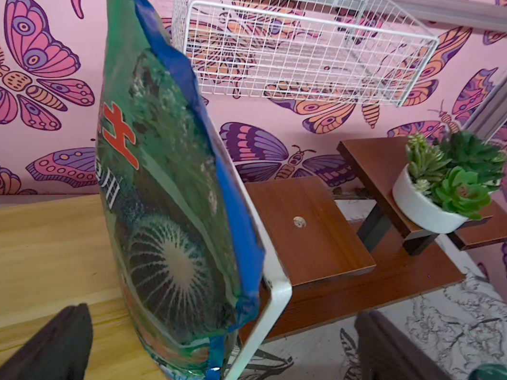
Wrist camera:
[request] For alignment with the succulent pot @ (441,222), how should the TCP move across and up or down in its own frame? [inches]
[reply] Right 9.3 in, then down 5.5 in.
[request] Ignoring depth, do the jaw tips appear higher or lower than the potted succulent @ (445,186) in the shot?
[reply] Lower.
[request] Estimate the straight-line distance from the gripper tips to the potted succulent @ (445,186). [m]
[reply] Roughly 0.337 m.
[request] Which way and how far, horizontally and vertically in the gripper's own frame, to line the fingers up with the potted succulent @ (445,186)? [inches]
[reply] Right 9.2 in, then down 4.0 in.
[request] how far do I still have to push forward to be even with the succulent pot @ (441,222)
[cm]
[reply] Roughly 21.2 cm.
